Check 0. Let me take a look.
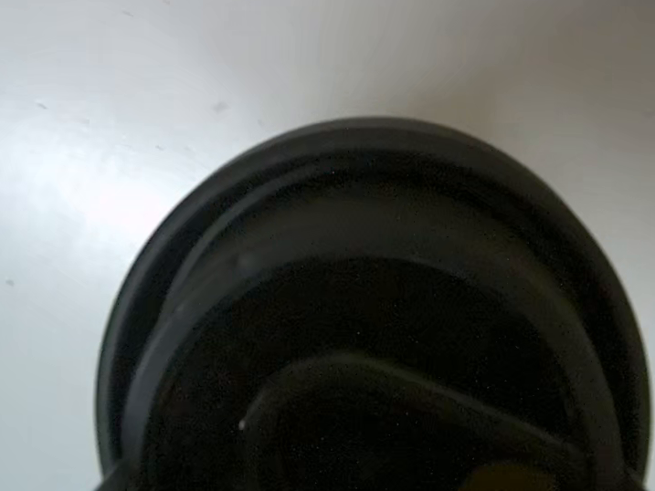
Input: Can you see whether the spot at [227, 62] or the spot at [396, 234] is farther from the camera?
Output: spot at [227, 62]
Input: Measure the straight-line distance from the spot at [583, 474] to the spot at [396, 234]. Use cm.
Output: 3.9
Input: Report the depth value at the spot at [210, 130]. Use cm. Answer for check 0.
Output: 20.5
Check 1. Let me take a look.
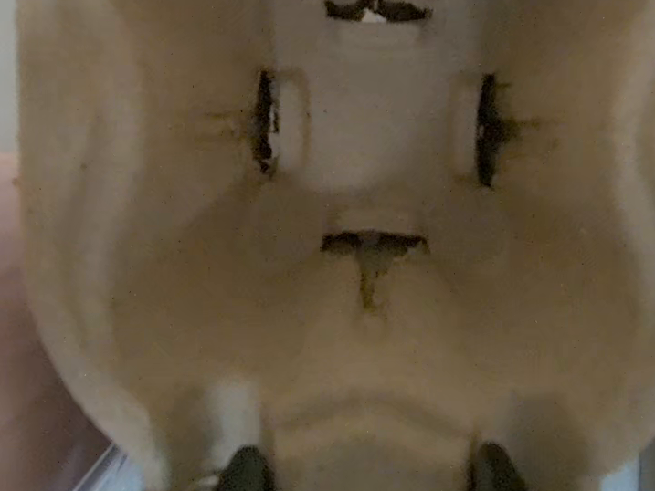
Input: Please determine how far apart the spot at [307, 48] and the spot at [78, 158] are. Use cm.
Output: 5.5
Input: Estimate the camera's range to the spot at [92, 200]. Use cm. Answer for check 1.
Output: 8.8
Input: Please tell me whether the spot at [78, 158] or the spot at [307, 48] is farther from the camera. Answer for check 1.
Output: spot at [307, 48]
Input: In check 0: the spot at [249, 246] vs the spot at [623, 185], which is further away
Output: spot at [623, 185]
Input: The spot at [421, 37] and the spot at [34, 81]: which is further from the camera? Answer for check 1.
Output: spot at [421, 37]
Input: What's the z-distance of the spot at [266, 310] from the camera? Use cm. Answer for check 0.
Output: 8.6
